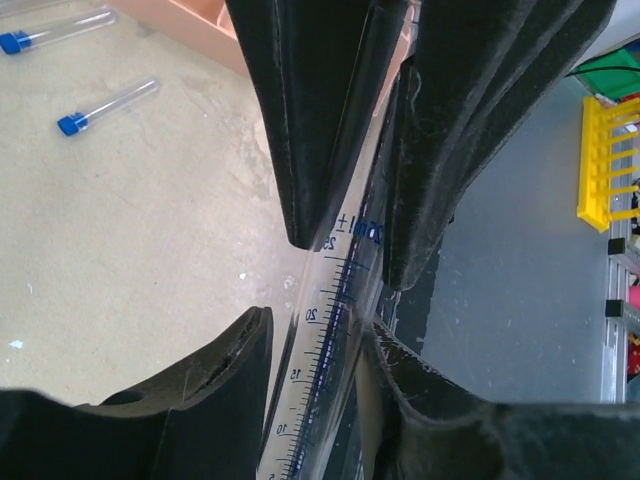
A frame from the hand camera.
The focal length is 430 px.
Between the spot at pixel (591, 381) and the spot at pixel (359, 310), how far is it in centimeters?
The Euclidean distance from the spot at pixel (359, 310) to the spot at pixel (591, 381) measures 69.3cm.

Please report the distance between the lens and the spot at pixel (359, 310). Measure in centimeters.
Seen from the camera, the spot at pixel (359, 310) lies at a depth of 11.1cm.

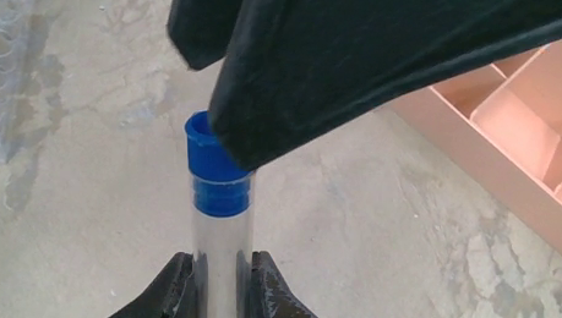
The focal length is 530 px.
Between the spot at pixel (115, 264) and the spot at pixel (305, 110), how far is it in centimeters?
The Euclidean distance from the spot at pixel (305, 110) to the spot at pixel (115, 264) measures 23.3cm.

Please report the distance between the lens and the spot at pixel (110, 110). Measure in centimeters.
Seen from the camera, the spot at pixel (110, 110) lies at a depth of 30.6cm.

